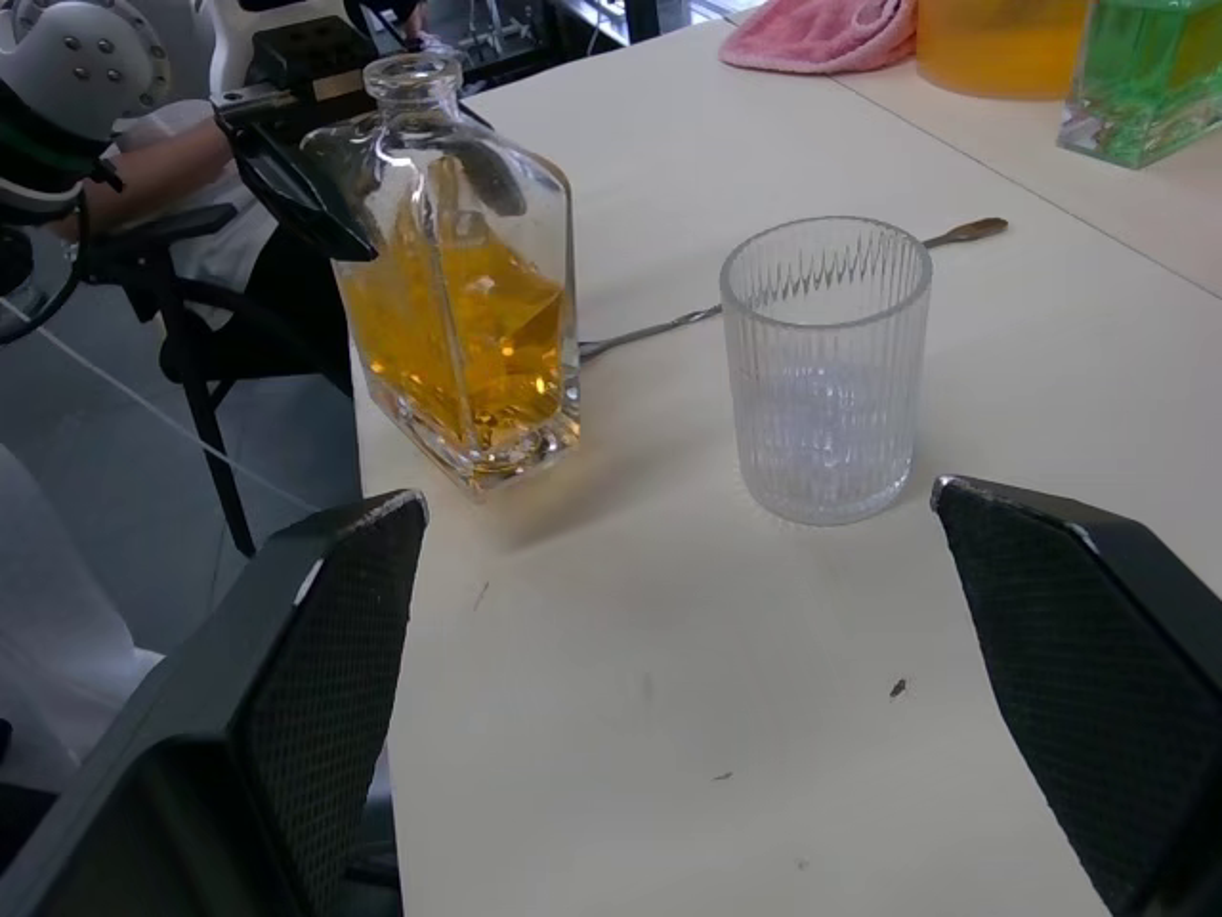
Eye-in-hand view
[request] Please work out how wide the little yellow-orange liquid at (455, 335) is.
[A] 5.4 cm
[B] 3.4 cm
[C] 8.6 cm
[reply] C
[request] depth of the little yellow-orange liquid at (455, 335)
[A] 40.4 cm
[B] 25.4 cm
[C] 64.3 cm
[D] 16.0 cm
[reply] B
